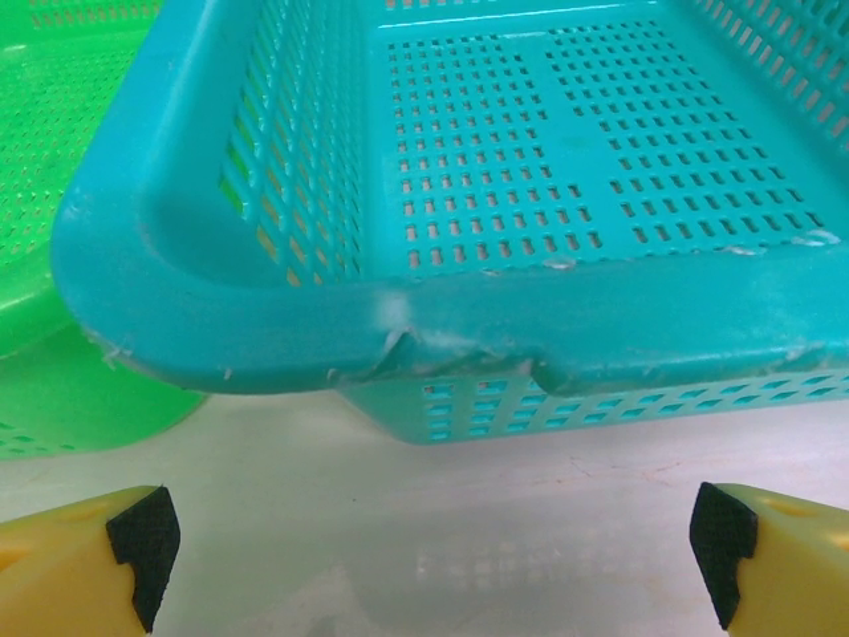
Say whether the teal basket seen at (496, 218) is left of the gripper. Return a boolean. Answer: False
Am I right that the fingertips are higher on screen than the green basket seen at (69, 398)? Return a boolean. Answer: False
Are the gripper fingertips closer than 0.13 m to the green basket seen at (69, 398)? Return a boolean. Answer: True
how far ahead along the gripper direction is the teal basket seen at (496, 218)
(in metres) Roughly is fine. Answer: 0.15
